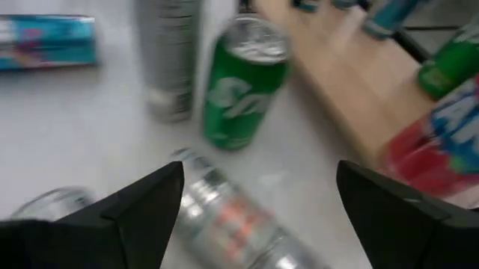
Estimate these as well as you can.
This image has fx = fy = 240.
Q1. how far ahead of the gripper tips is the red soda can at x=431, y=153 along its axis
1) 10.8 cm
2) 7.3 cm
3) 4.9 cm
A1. 2) 7.3 cm

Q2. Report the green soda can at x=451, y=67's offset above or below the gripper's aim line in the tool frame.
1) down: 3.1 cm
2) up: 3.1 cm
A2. 2) up: 3.1 cm

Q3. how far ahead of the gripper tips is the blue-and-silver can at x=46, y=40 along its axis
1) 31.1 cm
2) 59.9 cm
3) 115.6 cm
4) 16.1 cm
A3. 4) 16.1 cm

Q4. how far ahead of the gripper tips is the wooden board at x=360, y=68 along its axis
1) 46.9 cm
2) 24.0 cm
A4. 2) 24.0 cm

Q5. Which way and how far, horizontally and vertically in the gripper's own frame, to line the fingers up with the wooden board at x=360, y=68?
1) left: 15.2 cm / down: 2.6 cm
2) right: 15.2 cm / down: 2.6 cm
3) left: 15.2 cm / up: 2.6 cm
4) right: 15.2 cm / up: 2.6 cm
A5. 4) right: 15.2 cm / up: 2.6 cm

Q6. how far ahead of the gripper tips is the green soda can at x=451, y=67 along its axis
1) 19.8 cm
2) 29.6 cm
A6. 1) 19.8 cm

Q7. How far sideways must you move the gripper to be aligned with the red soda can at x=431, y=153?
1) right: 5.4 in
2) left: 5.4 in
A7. 1) right: 5.4 in

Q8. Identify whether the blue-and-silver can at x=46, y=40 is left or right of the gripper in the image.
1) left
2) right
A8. 1) left

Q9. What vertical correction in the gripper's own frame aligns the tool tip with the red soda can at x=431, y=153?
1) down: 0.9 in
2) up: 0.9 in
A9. 1) down: 0.9 in

